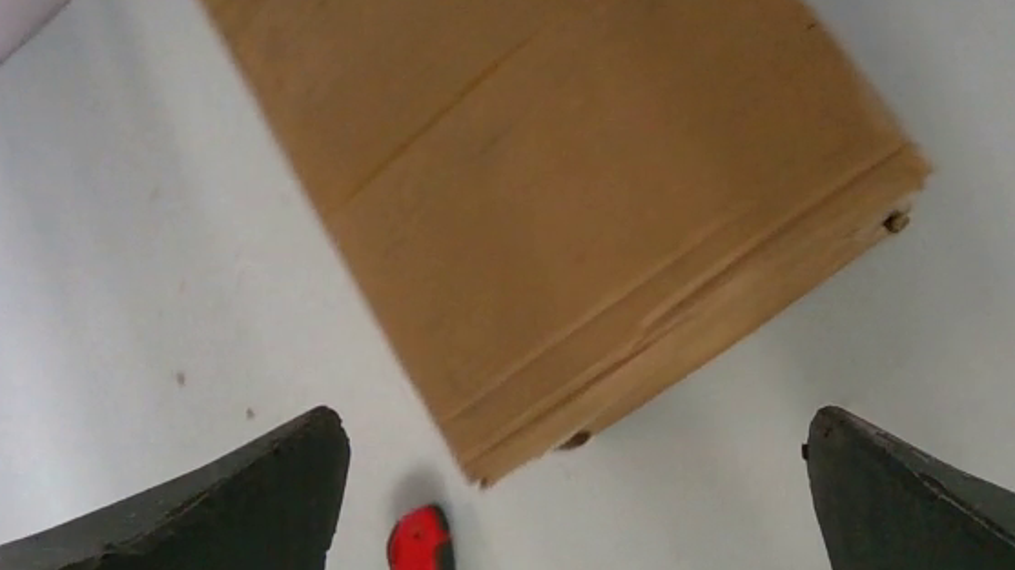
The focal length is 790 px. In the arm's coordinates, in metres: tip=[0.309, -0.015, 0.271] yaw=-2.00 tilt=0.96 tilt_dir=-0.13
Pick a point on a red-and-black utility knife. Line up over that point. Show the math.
Red-and-black utility knife: at (423, 567)
Spot straight below the gripper: (788, 368)
Error right in the image ~ -0.200 m
Error up in the image ~ -0.113 m
Image right, in the arm's axes = (cos(yaw), sin(yaw)) = (cos(-2.00), sin(-2.00)) = (-0.416, -0.909)
Image up, in the arm's axes = (-sin(yaw), cos(yaw)) = (0.909, -0.416)
Move = error right * image right + error up * image up = -0.200 * (-0.416, -0.909) + (-0.113) * (0.909, -0.416) = (-0.020, 0.229) m
Target = tip + move = (0.309, -0.015) + (-0.020, 0.229) = (0.289, 0.214) m
Distance to move = sqrt((-0.020)**2 + 0.229**2) = 0.230 m
Lined up to begin with (within 0.02 m)? 0.230 >= 0.02, so no
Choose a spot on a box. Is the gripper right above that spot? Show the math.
Box: at (600, 152)
Spot straight below the gripper: (788, 368)
Error right in the image ~ -0.045 m
Error up in the image ~ 0.085 m
Image right, in the arm's axes = (cos(yaw), sin(yaw)) = (cos(-2.00), sin(-2.00)) = (-0.416, -0.909)
Image up, in the arm's axes = (-sin(yaw), cos(yaw)) = (0.909, -0.416)
Move = error right * image right + error up * image up = -0.045 * (-0.416, -0.909) + 0.085 * (0.909, -0.416) = (0.096, 0.006) m
Target = tip + move = (0.309, -0.015) + (0.096, 0.006) = (0.405, -0.009) m
Distance to move = sqrt(0.096**2 + 0.006**2) = 0.096 m
Lined up (within 0.02 m)? 0.096 >= 0.02, so no
